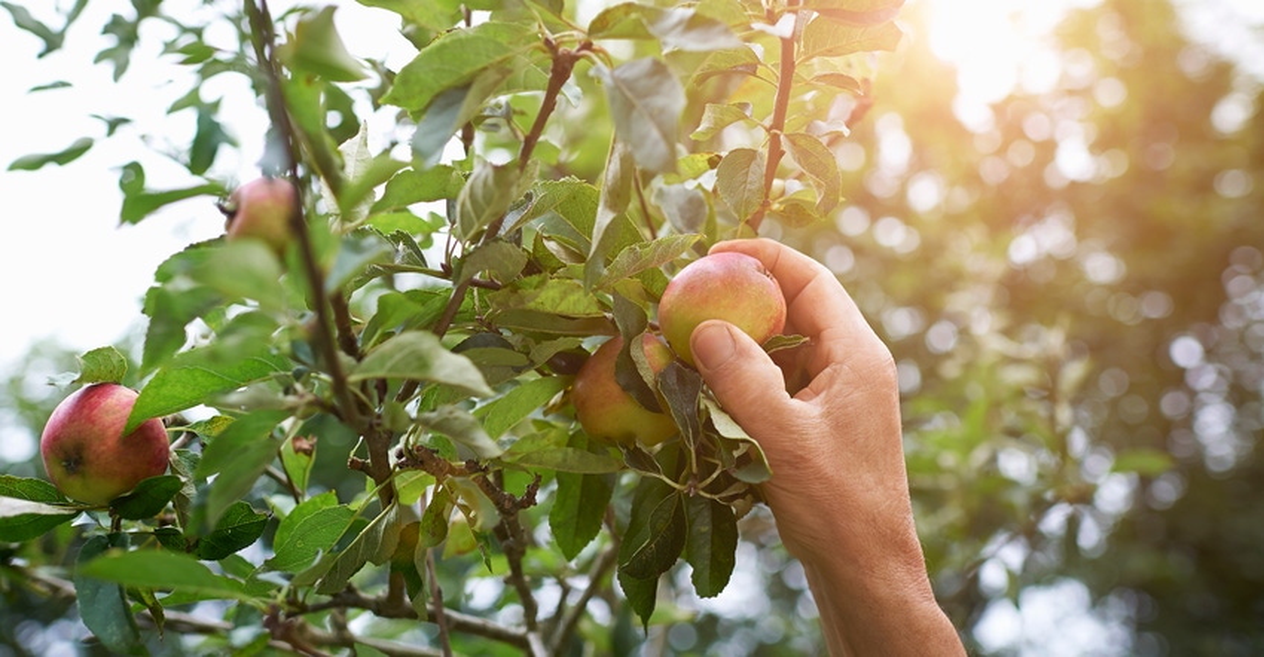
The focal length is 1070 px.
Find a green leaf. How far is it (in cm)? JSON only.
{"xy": [161, 573], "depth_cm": 43.7}
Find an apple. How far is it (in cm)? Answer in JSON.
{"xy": [101, 445], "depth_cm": 57.0}
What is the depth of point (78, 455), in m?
0.568
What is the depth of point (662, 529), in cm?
61.6
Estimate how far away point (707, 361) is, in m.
0.595
